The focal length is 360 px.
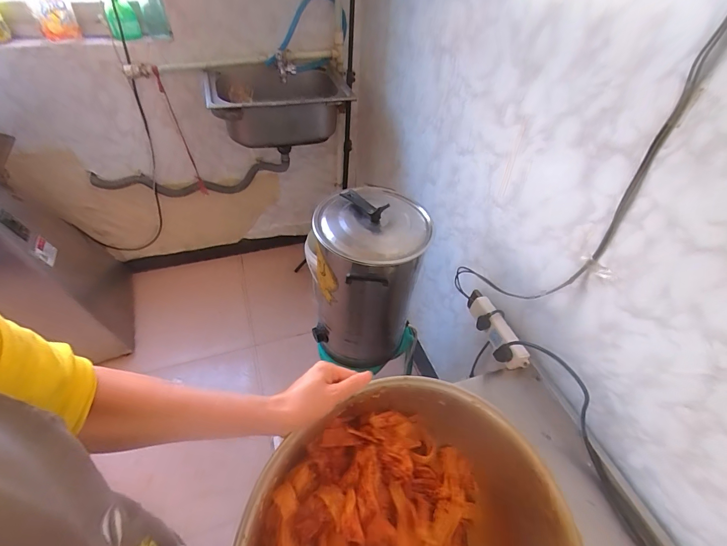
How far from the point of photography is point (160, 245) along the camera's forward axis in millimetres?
1647

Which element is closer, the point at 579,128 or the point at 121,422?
the point at 121,422

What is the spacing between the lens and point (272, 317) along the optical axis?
1.675m

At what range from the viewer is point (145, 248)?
1614 mm

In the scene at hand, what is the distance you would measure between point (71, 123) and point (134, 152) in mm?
192

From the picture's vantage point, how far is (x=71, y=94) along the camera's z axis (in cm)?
114.8

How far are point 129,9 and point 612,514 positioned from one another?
1712 millimetres

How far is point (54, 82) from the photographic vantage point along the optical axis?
1115 millimetres

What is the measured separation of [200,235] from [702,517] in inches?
70.70

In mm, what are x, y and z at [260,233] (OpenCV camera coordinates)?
(-521, -196, 1790)

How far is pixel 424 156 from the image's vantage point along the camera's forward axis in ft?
3.252

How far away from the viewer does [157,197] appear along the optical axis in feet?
4.862

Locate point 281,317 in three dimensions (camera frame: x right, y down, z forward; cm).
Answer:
(-37.8, 20.4, 164.3)

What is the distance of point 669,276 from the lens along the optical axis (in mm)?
469

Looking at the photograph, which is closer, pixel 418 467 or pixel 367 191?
pixel 418 467

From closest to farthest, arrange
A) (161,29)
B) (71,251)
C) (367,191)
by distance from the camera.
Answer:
(367,191) → (161,29) → (71,251)

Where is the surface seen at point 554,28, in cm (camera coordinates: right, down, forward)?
(29.6, -38.0, 55.3)

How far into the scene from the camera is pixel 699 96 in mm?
400

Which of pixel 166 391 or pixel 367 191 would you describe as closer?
pixel 166 391

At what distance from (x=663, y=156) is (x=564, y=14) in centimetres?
26.2

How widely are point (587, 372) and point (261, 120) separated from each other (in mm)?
1084

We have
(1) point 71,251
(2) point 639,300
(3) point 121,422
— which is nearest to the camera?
(3) point 121,422

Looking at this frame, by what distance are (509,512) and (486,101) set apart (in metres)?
0.721
